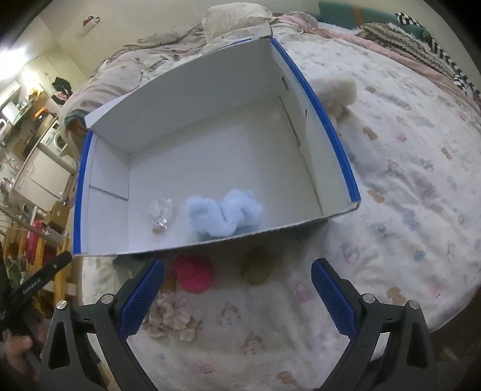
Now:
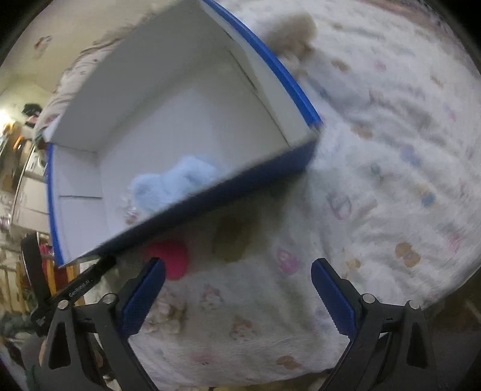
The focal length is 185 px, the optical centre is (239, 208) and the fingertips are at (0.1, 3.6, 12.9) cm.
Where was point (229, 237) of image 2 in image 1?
[255, 264]
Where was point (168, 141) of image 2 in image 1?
[213, 168]
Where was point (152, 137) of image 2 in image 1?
[197, 160]
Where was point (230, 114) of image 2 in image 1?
[274, 160]
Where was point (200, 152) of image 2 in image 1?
[243, 186]
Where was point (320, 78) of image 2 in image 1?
[351, 143]
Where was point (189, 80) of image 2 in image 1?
[240, 116]
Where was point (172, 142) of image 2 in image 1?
[217, 171]
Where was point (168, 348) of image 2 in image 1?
[172, 354]
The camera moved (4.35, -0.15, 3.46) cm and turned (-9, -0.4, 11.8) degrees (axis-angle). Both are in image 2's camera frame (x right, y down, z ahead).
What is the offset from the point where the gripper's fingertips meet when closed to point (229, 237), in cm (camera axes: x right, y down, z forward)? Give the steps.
Match in image 1: (255, 264)
Lens distortion: small
Without the rotation = (255, 264) rotated by (9, 0.4, -11.8) degrees = (264, 229)
Disparity in x = 264 − 229 = 35 px
Pixels from centre = 264 − 239 = 25 px
Depth = (focal length × move right − pixels from centre × move ahead) / disparity = (185 × 4.35 − 25 × 3.46) / 35 = (804.75 − 86.5) / 35 = 718.25 / 35 = 20.5 cm
Right of the camera = (x − centre x) × depth / focal length = (229 − 239) × 20.5 / 185 = -1.1 cm
Down from the camera = (y − centre y) × depth / focal length = (237 − 208) × 20.5 / 185 = 3.2 cm
Offset = (right, down, depth) − fingertips = (-1.1, 3.2, 20.5) − (0.1, 3.6, 12.9) = (-1.2, -0.4, 7.6) cm
Between the fingers? no
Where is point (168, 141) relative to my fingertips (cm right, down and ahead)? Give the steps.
Match in image 1: (213, 168)
Lens distortion: too large to triangulate
Estimated depth ≈ 23.3 cm
Right of the camera ≈ -9.8 cm
Down from the camera ≈ -9.4 cm
Offset = (right, down, depth) − fingertips = (-9.8, -9.4, 23.3) − (0.1, 3.6, 12.9) = (-9.9, -13.0, 10.4) cm
Between the fingers? no
